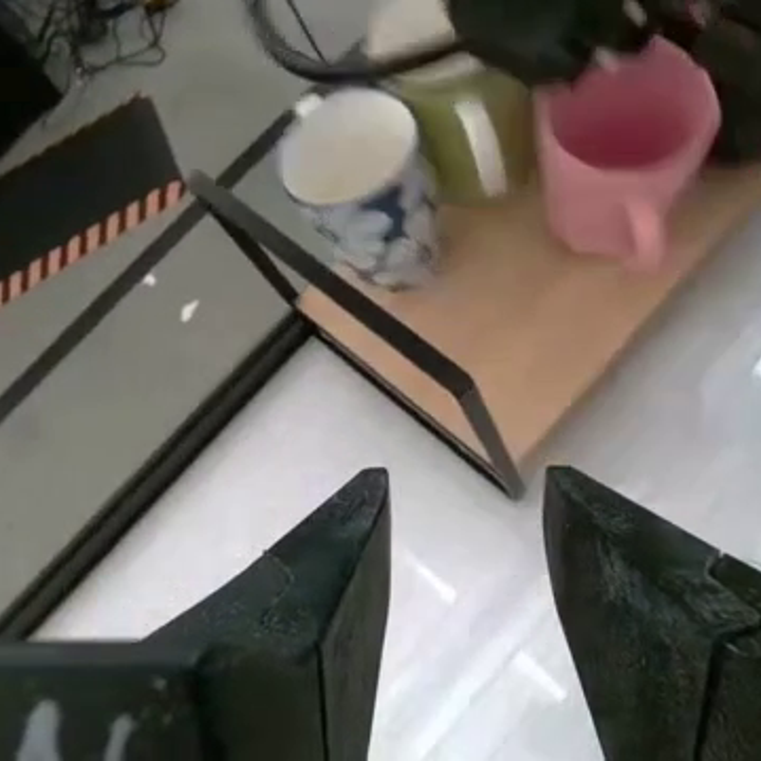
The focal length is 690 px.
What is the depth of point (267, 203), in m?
1.77
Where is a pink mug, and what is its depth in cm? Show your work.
Position in the image: (628, 123)
Endpoints: (537, 110), (695, 177)
Apparent size = √((695 − 537)² + (177 − 110)²) = 172 px
Actual size ≈ 9.1 cm
Depth = focal length × actual size ÷ apparent size = 690 × 9.1 ÷ 172 = 36.5 cm
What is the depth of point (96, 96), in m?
2.17
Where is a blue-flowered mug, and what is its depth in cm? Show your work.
Position in the image: (351, 165)
Endpoints: (334, 93), (383, 285)
Apparent size = √((383 − 334)² + (285 − 93)²) = 198 px
Actual size ≈ 11.7 cm
Depth = focal length × actual size ÷ apparent size = 690 × 11.7 ÷ 198 = 40.8 cm
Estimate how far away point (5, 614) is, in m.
0.48
